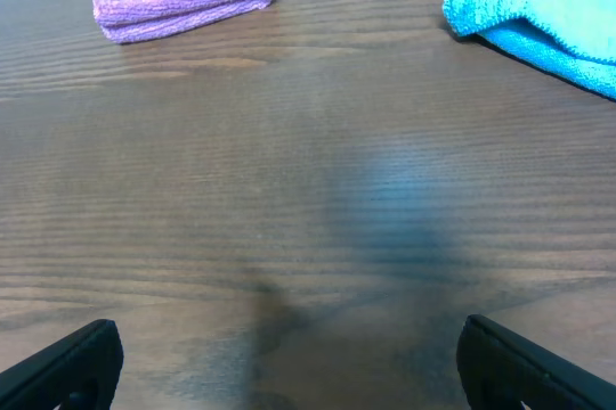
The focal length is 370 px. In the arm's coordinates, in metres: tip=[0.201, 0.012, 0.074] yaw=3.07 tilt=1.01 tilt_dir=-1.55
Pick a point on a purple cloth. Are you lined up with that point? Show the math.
Purple cloth: at (134, 21)
Where the gripper would land if lowered straight down: (306, 376)
Offset right in the image ≈ -0.133 m
Offset up in the image ≈ 0.264 m
Image right, in the arm's axes = (cos(yaw), sin(yaw)) = (cos(3.07), sin(3.07)) = (-0.997, 0.072)
Image up, in the arm's axes = (-sin(yaw), cos(yaw)) = (-0.072, -0.997)
Move = offset right × image right + offset up × image up = -0.133 × (-0.997, 0.072) + 0.264 × (-0.072, -0.997) = (0.114, -0.273) m
Target = tip + move = (0.201, 0.012) + (0.114, -0.273) = (0.315, -0.261) m
Length of the move = √(0.114² + (-0.273)²) = 0.296 m
Lined up (within 0.02 m)? 0.296 ≥ 0.02, so no
